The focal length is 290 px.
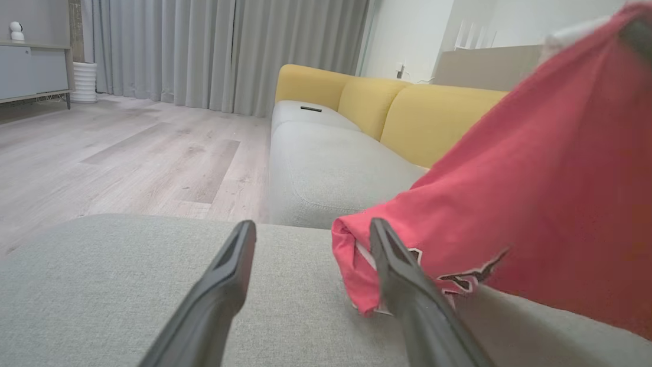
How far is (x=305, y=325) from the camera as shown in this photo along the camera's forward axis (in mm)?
273

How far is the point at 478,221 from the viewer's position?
210 mm

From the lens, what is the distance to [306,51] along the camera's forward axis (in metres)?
3.55

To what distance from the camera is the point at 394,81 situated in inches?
73.57

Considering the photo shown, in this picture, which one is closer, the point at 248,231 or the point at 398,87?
the point at 248,231

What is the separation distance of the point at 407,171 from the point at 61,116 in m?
2.59

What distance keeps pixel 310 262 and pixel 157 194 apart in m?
1.15

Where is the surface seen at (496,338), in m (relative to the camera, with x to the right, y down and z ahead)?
(0.185, 0.168, 0.304)

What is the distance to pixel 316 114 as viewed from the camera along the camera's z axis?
1960mm

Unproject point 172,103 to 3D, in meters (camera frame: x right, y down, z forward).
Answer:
(-1.865, -0.972, 3.462)

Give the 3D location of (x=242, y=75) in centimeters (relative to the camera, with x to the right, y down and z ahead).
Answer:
(-100.9, -130.2, 351.1)

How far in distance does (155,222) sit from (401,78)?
7.576 feet

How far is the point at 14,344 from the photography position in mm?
199

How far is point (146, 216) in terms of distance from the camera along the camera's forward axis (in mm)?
438

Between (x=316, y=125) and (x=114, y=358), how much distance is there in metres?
1.40

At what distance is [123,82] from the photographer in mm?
3298

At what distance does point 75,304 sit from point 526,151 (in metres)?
0.39

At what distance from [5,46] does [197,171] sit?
1.48 metres

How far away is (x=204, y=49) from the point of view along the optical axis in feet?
10.95

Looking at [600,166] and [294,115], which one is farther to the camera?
[294,115]

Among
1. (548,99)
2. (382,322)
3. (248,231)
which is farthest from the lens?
(382,322)

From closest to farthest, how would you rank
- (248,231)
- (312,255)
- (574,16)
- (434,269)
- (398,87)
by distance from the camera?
(248,231)
(434,269)
(312,255)
(574,16)
(398,87)
